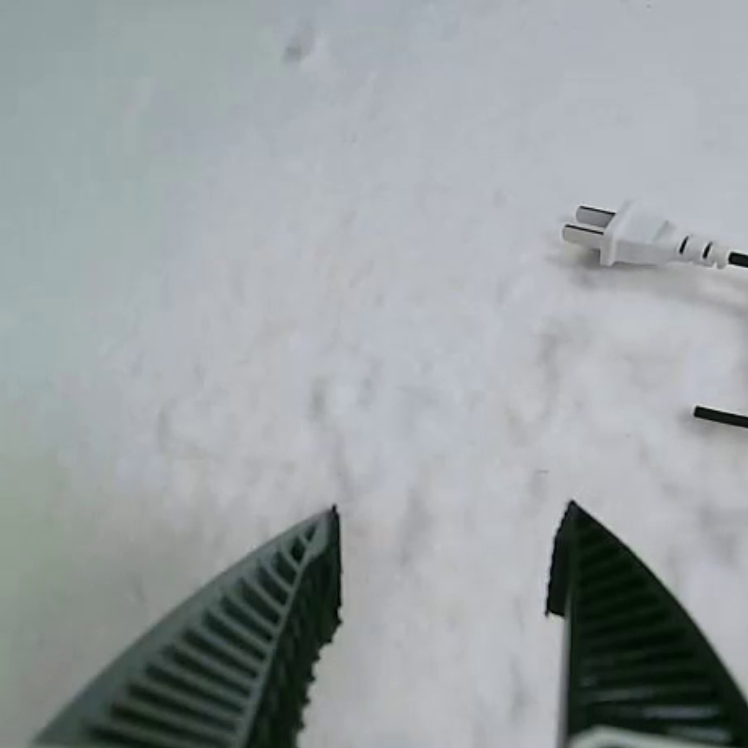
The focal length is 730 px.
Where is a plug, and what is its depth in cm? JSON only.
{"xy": [636, 236], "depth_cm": 23.5}
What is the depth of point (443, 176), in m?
0.282
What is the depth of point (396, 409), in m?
0.231
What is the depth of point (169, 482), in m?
0.228
